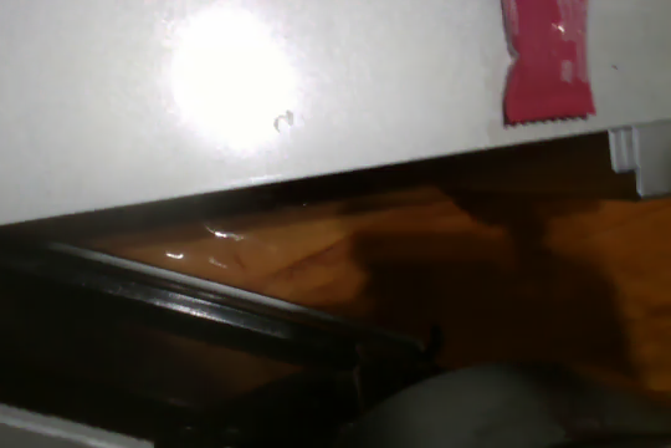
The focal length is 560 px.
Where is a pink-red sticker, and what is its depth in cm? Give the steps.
Pixel: (548, 61)
Edges: (512, 63), (587, 61)
Size in pixels = sqrt((587 - 512)^2 + (63 - 61)^2) = 75 px
Real size: about 2.1 cm
Distance from the camera = focal length * real size / size in pixels = 560 * 2.1 / 75 = 15.7 cm
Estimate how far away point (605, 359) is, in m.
0.46
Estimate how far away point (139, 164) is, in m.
0.18
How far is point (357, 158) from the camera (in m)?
0.18
